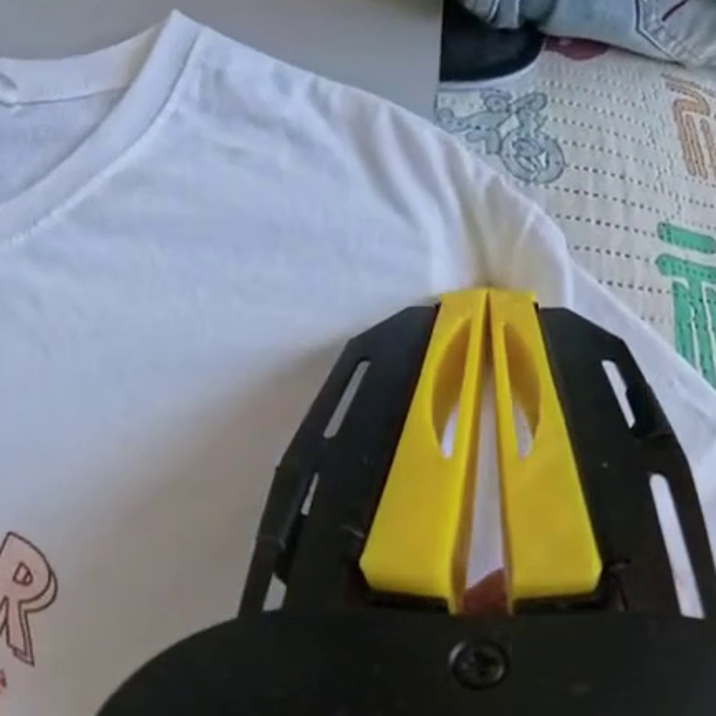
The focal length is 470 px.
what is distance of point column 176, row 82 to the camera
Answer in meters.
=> About 0.211 m
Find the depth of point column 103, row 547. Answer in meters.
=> About 0.165 m
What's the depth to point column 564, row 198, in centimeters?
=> About 21.5 cm
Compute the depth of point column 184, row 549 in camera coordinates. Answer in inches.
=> About 6.5 in
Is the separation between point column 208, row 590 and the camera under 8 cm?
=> No
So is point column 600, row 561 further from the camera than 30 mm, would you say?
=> Yes
